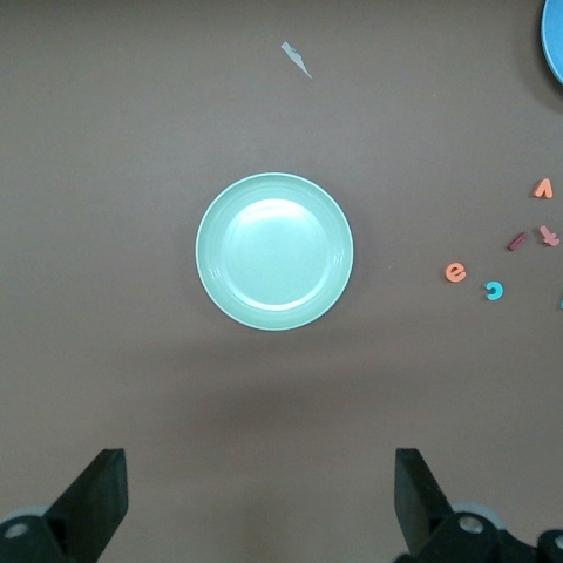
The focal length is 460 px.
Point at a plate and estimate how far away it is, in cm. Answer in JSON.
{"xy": [276, 237], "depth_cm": 58.7}
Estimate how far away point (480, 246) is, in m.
0.603
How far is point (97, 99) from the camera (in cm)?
56.5
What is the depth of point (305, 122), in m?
0.577
